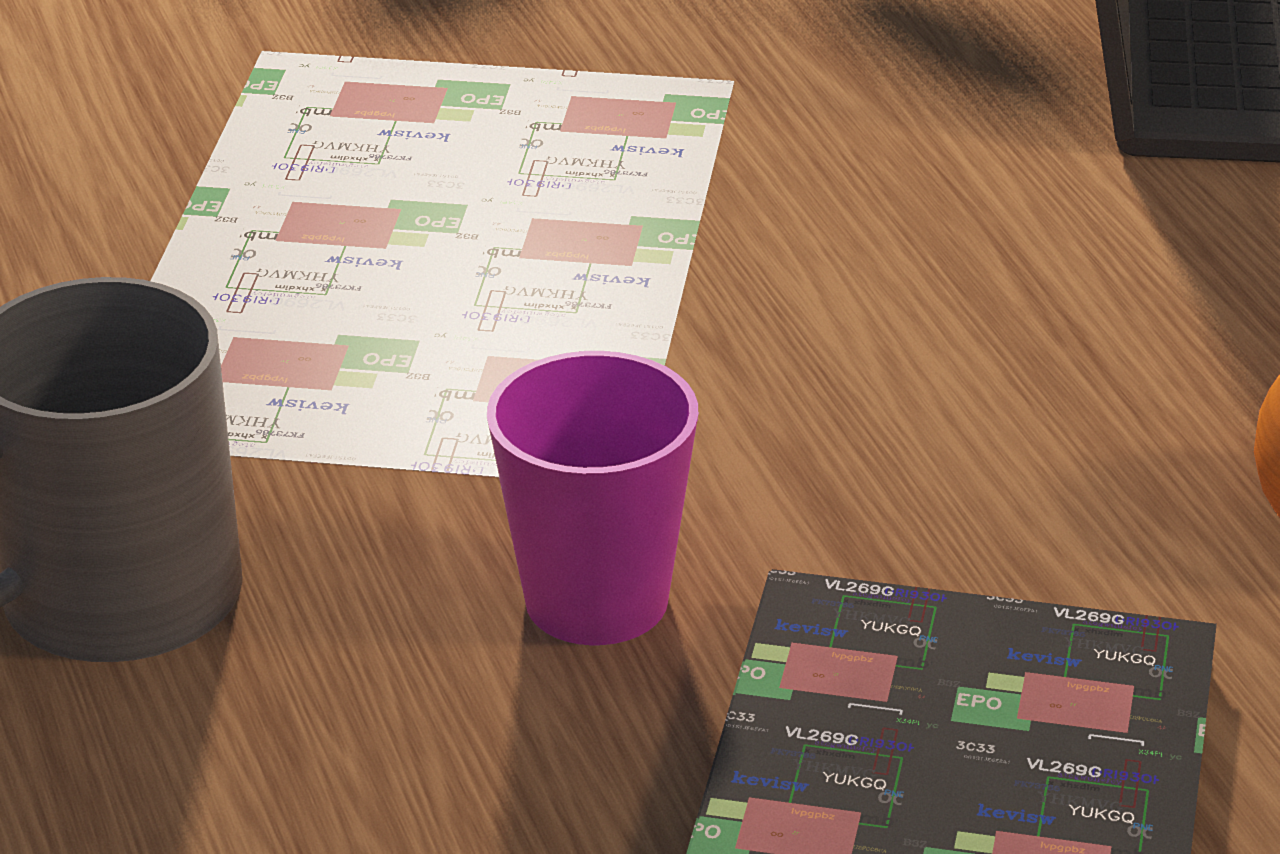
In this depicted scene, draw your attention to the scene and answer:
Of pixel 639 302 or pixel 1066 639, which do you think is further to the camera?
pixel 639 302

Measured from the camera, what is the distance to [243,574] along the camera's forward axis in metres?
1.155

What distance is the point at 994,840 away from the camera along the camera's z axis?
1.015m

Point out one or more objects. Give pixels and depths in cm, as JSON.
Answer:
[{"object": "cup", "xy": [594, 517], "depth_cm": 107.9}]

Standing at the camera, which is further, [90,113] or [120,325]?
[90,113]

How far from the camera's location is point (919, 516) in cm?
117.8

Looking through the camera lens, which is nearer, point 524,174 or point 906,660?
point 906,660

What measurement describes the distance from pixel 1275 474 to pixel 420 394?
322 millimetres

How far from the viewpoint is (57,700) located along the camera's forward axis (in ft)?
3.611

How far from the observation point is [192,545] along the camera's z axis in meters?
1.105

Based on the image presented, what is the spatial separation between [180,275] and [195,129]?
4.50 inches

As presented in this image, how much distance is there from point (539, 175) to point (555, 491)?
32.1 cm

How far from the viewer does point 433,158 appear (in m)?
1.382

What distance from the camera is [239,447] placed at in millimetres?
1216

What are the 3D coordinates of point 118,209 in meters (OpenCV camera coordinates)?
(-0.214, -0.089, 1.352)

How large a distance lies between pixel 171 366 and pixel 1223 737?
377mm

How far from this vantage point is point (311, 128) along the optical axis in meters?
1.403

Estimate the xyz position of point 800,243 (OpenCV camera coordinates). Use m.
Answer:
(0.064, -0.074, 1.326)
